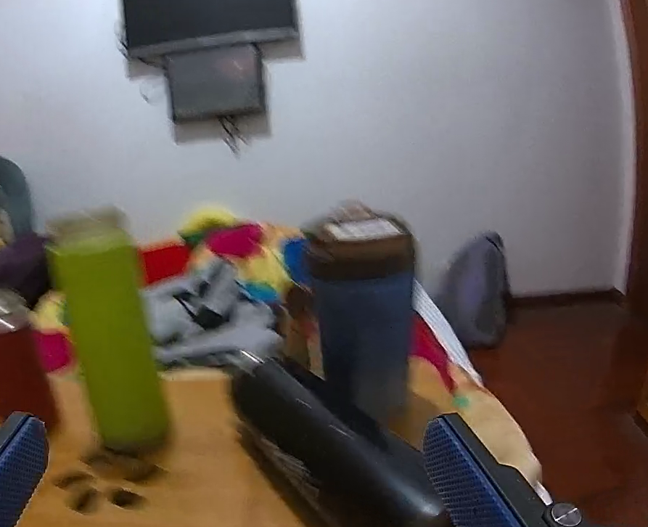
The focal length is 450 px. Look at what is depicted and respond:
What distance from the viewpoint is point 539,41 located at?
180.7cm

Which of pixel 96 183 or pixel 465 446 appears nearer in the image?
pixel 465 446

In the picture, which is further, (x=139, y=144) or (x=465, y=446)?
(x=139, y=144)

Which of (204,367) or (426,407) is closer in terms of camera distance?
(426,407)

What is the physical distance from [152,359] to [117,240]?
3.65 inches

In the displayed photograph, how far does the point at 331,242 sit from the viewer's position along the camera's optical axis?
28.8 cm

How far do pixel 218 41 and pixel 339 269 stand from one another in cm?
170.8

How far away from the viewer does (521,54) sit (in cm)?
181.8

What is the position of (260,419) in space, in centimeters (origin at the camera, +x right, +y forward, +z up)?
(-4.0, 27.8, -10.2)

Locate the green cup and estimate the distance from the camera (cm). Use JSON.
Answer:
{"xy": [112, 331], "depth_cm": 27.7}

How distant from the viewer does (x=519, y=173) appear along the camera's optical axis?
6.436ft

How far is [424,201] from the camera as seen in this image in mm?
1969

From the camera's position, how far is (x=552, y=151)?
194.7 centimetres

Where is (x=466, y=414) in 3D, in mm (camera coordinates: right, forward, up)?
(202, 568, -198)

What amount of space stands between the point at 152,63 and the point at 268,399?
1853 mm

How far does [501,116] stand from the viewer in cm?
188.9

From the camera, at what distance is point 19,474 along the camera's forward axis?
3.06 inches

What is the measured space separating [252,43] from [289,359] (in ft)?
5.59
